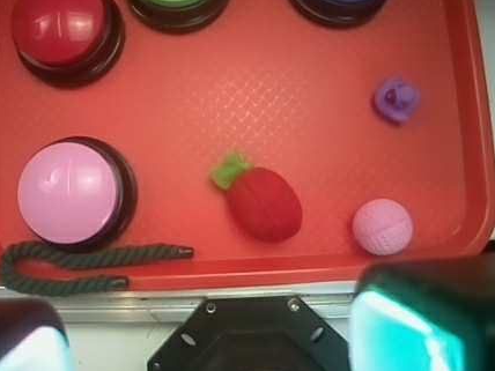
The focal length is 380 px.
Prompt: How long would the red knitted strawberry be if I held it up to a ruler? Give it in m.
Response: Approximately 0.071 m

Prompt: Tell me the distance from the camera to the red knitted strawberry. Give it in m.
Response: Approximately 0.261 m

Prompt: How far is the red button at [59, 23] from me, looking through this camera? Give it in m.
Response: Approximately 0.269 m

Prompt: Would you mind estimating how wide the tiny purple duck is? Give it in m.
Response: Approximately 0.032 m

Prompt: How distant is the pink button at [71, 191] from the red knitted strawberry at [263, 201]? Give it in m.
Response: Approximately 0.133 m

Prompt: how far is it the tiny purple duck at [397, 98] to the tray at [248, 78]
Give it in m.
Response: Approximately 0.115 m

